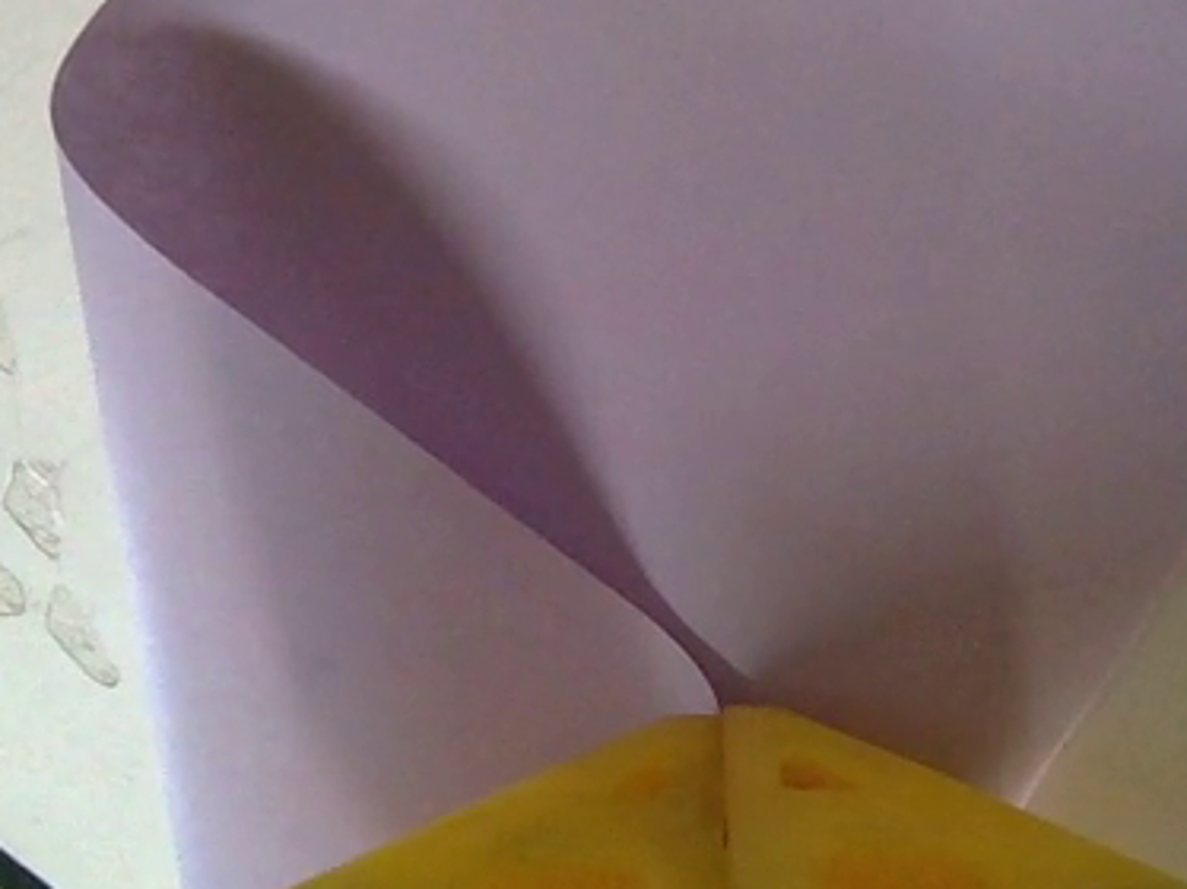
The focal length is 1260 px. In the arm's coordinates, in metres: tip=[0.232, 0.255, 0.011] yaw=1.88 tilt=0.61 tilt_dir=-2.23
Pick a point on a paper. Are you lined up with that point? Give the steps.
Paper: pixel (775, 84)
Going straight down, the gripper lands at: (738, 769)
Error right in the image ≈ 0.005 m
Error up in the image ≈ 0.052 m
Image right, in the arm's axes = (cos(yaw), sin(yaw)) = (cos(1.88), sin(1.88)) = (-0.304, 0.953)
Image up, in the arm's axes = (-sin(yaw), cos(yaw)) = (-0.953, -0.304)
Move = error right · image right + error up · image up = 0.005 · (-0.304, 0.953) + 0.052 · (-0.953, -0.304) = (-0.051, -0.011) m
Goal = tip + move = (0.232, 0.255) + (-0.051, -0.011) = (0.181, 0.244) m
Distance to move = √((-0.051)² + (-0.011)²) = 0.052 m
Lined up (within 0.02 m)? 0.052 ≥ 0.02, so no
